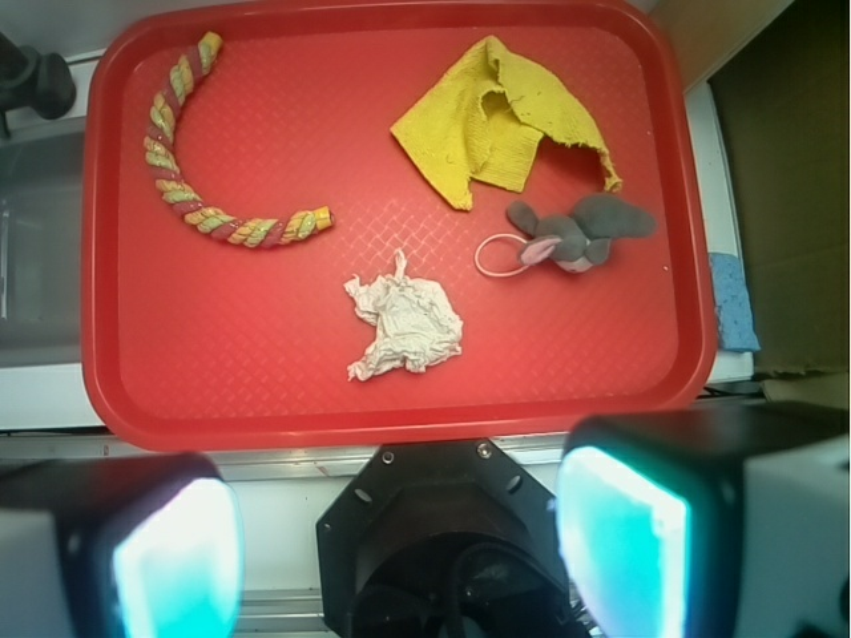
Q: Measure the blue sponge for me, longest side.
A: roughly 6.6 centimeters
